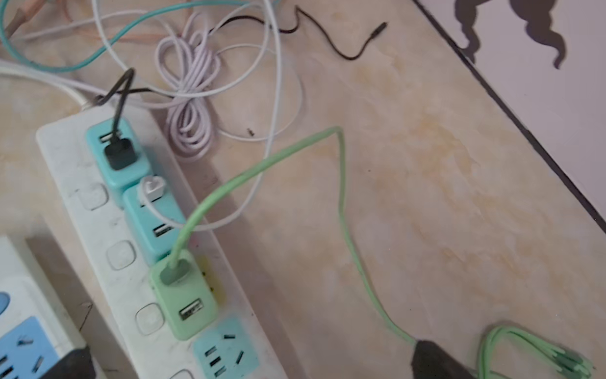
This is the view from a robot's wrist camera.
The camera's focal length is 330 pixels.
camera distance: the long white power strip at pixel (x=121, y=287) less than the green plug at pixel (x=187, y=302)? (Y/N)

N

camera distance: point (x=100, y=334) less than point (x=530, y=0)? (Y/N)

Y

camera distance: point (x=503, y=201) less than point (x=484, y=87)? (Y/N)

Y

